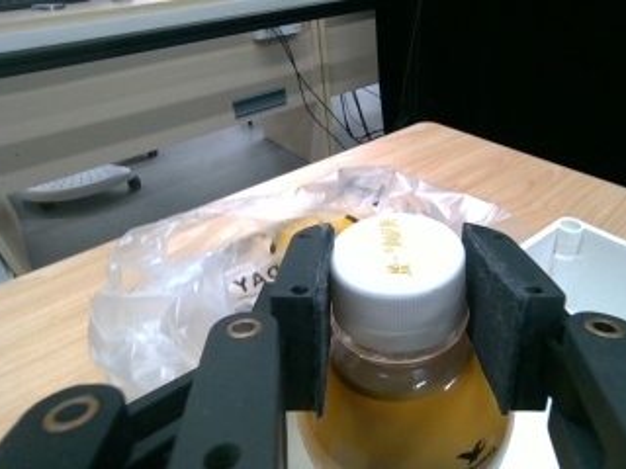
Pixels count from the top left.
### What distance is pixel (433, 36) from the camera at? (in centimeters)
141.2 cm.

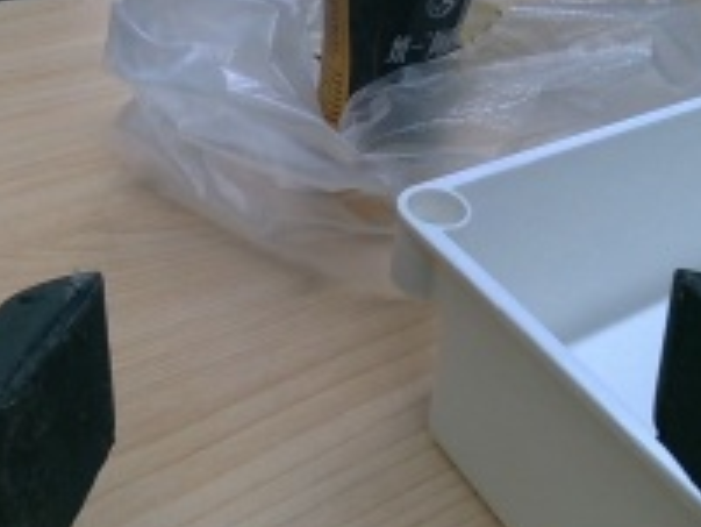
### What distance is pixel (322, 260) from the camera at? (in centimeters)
27.9 cm.

